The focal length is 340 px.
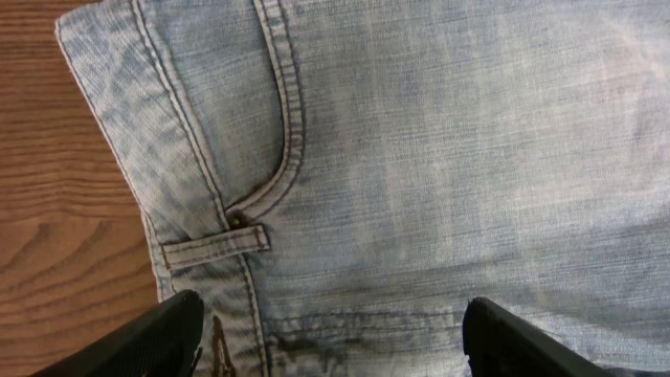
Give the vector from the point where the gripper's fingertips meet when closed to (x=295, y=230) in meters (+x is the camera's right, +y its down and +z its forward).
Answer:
(-0.020, -0.012, 0.083)

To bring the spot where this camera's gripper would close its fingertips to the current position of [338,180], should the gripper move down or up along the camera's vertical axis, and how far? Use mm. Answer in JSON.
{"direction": "up", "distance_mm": 38}

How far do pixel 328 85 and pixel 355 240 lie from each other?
0.081 meters

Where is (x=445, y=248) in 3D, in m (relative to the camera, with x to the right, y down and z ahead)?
(0.058, 0.032, 0.182)

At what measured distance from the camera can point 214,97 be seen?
0.171m

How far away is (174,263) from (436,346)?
0.148 metres

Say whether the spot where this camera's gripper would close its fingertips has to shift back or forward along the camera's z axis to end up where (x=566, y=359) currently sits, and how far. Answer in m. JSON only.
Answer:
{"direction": "back", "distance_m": 0.035}

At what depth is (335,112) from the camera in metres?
0.174

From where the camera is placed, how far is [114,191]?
17.4 cm

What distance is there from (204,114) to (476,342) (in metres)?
0.154

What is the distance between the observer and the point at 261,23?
6.64 inches

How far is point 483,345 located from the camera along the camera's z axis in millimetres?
85

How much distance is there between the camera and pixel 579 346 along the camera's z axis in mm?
190

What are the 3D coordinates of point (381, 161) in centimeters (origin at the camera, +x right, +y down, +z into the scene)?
(2.3, -1.4, 17.7)

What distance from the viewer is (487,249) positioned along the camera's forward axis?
18.3 centimetres

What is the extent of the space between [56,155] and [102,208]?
0.114ft

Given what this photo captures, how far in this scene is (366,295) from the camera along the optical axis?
0.183 meters

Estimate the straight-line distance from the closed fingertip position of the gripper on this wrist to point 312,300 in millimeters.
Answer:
92

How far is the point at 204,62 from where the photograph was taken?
169 millimetres

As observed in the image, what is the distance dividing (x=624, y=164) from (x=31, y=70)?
31.0 cm

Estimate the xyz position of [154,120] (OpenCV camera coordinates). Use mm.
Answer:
(-92, -35, 171)

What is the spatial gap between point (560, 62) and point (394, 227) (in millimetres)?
123
